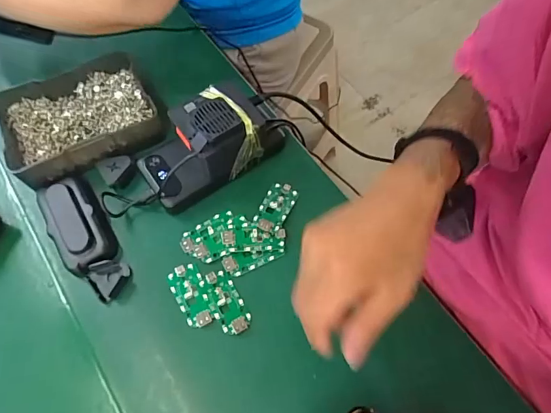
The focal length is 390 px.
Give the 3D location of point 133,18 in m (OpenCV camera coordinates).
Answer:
(-0.155, -0.205, 0.428)

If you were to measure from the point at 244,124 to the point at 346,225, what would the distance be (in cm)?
16.2

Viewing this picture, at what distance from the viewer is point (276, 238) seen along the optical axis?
406mm

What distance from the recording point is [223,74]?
0.569 m

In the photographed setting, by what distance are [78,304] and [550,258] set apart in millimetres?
462

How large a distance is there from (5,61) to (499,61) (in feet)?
1.833

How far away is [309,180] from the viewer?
44.7 centimetres

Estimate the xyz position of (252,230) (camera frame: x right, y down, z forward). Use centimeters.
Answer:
(-2.4, 2.5, 40.7)

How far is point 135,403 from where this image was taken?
13.63 inches

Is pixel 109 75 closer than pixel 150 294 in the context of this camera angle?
No

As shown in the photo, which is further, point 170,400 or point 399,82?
point 399,82

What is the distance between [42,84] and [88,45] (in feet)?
0.282

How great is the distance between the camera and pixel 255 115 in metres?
0.394

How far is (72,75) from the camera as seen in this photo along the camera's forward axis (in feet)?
1.519

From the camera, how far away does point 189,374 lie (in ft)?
1.176

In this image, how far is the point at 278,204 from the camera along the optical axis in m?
0.423

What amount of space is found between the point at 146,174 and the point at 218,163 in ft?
0.281

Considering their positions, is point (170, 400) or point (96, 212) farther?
point (96, 212)

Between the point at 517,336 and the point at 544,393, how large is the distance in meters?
0.083

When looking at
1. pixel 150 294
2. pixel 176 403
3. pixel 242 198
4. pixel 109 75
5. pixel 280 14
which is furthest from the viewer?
pixel 280 14

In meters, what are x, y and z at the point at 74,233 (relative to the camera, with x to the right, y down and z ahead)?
(-0.196, 0.026, 0.382)

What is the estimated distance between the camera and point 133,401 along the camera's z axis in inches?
13.66

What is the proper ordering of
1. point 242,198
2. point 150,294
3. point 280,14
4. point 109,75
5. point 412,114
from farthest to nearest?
point 412,114 → point 280,14 → point 109,75 → point 242,198 → point 150,294
